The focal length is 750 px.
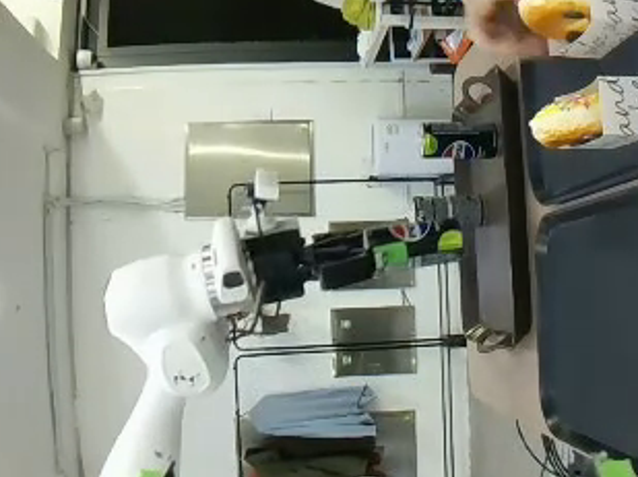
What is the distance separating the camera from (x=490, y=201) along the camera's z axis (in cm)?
96.5

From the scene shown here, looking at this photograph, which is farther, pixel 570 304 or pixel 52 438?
pixel 52 438

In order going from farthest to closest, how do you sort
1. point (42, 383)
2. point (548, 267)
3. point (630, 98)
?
point (42, 383)
point (548, 267)
point (630, 98)

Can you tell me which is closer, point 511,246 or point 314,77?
point 511,246

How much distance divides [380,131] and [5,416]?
2.70 meters

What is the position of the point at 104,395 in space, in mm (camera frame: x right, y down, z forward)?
(-1316, 944, 4403)

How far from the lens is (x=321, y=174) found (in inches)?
178.63

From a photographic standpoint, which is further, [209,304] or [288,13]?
[288,13]

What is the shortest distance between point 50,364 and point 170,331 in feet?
11.54

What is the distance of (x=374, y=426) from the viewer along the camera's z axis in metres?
4.48

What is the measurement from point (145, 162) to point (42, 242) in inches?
33.17

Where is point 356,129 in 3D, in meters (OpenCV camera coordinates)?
(0.223, -0.670, 4.562)

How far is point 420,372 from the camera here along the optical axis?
4501 mm

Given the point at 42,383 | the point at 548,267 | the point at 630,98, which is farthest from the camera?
the point at 42,383

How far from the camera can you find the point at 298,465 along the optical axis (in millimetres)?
4433

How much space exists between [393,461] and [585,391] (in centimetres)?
395.9

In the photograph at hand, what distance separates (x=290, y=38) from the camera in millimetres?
4645

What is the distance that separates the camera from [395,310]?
14.475 ft

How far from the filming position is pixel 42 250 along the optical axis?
13.237ft

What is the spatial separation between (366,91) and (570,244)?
395.8 centimetres

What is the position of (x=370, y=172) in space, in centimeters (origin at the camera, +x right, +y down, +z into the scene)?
(31.0, -40.2, 453.9)

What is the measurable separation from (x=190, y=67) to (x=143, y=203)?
89.8 cm

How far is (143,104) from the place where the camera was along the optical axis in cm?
456.2
